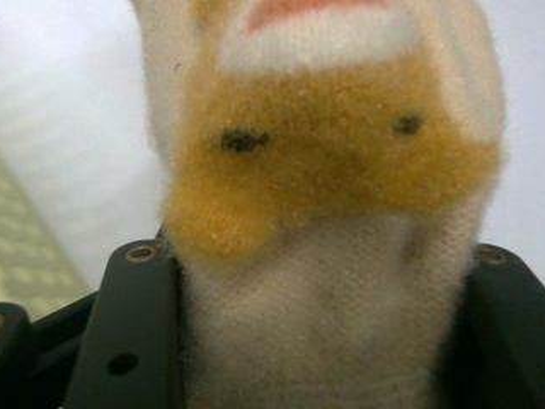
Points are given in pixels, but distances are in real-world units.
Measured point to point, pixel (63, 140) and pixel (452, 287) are 21.7 centimetres apart.
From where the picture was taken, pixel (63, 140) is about 21.3 centimetres away.
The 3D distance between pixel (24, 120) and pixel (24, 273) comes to 10.9 centimetres.
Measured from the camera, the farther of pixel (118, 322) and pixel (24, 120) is pixel (24, 120).
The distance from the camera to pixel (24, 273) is 15.2 centimetres.
